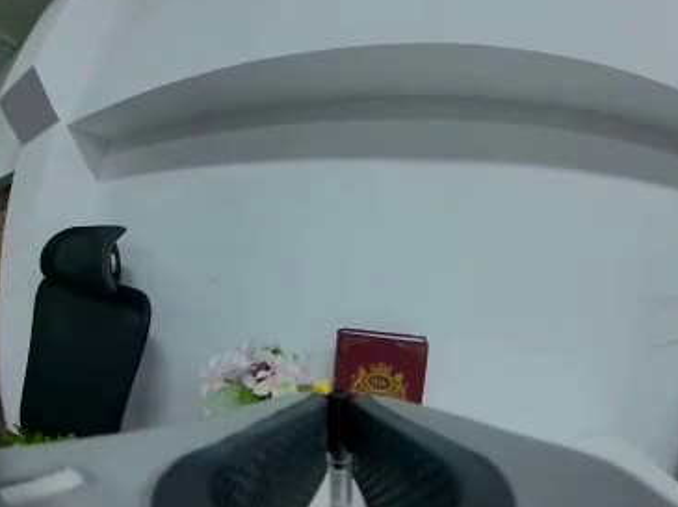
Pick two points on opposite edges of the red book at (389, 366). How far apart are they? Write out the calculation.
Real size ≈ 14.8 cm
Edge pixels: (337, 360), (424, 370)
Apparent size = √((424 − 337)² + (370 − 360)²) = 88 px
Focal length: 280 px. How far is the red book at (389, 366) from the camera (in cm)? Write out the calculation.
Depth = focal length × real size ÷ apparent size = 280 × 14.8 ÷ 88 = 47.1 cm
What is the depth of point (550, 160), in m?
0.494
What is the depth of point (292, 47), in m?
0.454
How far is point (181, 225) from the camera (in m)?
0.660
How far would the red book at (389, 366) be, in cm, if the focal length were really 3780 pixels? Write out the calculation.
Depth = focal length × real size ÷ apparent size = 3780 × 14.8 ÷ 88 = 635.7 cm
